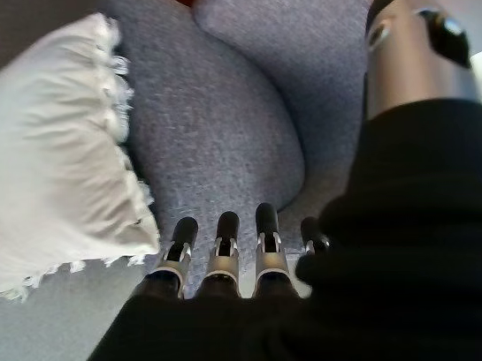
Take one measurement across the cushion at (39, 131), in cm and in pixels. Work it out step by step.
True size ~ 32.8 cm
Edges: (24, 51), (64, 263)
Size in the image = sqrt((64 - 24)**2 + (263 - 51)**2) = 216 px
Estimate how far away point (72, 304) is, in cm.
61.7
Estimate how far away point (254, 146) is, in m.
0.653
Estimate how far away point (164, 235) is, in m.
0.445
